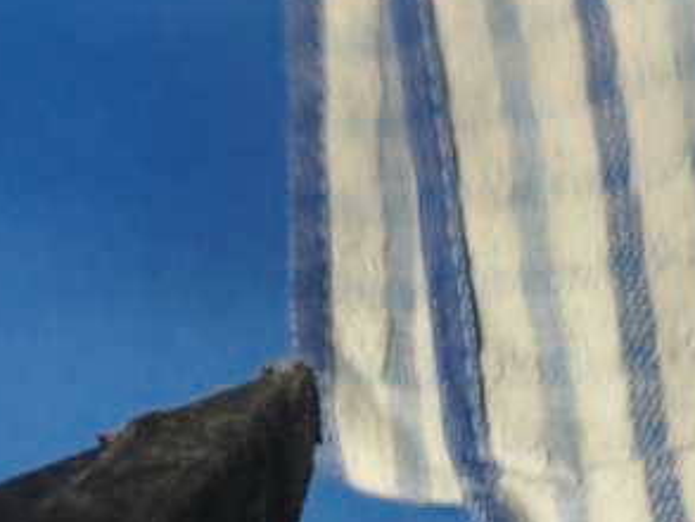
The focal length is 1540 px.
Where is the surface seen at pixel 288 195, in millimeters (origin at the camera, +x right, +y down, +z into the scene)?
(-9, -10, 243)

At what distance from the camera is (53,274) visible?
0.26 m

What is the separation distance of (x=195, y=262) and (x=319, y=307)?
0.071 feet

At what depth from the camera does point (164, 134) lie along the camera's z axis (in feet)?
0.82

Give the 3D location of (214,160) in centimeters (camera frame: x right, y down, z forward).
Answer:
(-2.1, -1.6, 24.8)

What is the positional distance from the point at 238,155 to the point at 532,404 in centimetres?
6.2

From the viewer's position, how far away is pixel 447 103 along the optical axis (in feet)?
0.77

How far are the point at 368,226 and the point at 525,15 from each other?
40mm

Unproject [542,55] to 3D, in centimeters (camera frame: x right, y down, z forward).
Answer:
(2.9, -3.1, 23.0)

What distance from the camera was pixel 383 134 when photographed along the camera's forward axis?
23.9 cm

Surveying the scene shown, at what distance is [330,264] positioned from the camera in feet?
0.79

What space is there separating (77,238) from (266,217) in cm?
3.3

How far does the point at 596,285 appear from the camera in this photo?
22.3cm

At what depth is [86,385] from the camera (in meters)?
0.25

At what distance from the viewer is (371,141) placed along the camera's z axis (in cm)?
24.0

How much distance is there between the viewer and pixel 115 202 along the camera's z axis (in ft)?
0.83

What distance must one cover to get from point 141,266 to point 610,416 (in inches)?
3.12
